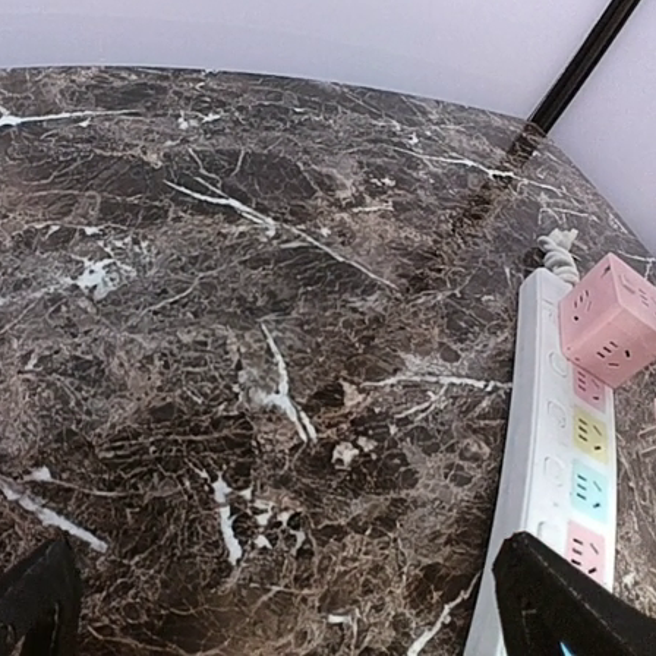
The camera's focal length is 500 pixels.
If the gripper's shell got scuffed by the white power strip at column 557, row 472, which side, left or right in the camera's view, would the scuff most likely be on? Right.
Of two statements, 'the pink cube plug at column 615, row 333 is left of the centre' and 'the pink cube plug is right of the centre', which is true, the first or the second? The second.
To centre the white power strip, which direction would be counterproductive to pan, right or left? Left.
